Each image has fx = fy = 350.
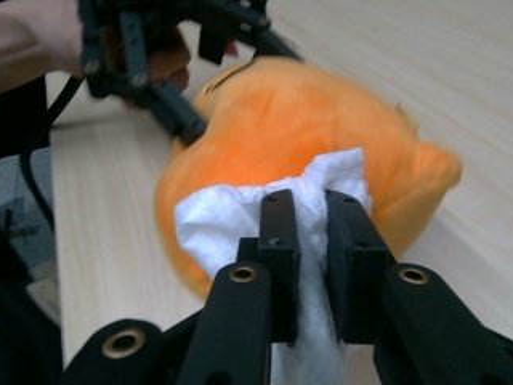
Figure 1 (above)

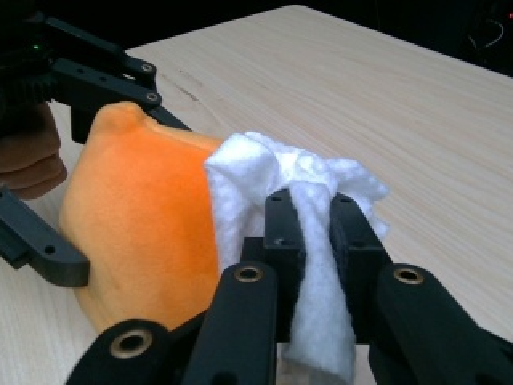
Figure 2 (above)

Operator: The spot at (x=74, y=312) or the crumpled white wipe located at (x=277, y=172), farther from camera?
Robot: It's the spot at (x=74, y=312).
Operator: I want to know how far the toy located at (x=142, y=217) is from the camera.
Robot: Estimated at 11.6 cm.
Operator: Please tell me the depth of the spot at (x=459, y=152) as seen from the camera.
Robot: 32.2 cm.
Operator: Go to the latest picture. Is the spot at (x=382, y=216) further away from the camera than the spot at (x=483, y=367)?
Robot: Yes
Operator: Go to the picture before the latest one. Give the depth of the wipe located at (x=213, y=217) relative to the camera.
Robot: Depth: 8.7 cm.
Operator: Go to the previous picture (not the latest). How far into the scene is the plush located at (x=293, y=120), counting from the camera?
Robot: 11.0 cm from the camera.
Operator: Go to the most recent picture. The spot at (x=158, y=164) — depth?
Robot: That's 12.3 cm.
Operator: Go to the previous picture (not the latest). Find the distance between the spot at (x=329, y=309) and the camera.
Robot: The camera is 8.3 cm from the spot at (x=329, y=309).
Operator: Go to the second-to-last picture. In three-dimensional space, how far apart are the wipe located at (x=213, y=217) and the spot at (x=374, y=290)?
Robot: Somewhere around 4.1 cm.
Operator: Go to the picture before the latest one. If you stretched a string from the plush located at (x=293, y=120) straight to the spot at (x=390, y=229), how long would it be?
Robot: Around 5.4 cm.
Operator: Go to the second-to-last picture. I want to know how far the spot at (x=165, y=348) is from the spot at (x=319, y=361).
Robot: Just about 3.7 cm.
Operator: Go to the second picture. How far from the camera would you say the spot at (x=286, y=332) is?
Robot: 7.5 cm from the camera.
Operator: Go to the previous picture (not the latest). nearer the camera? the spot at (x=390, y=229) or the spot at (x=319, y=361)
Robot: The spot at (x=319, y=361), I think.
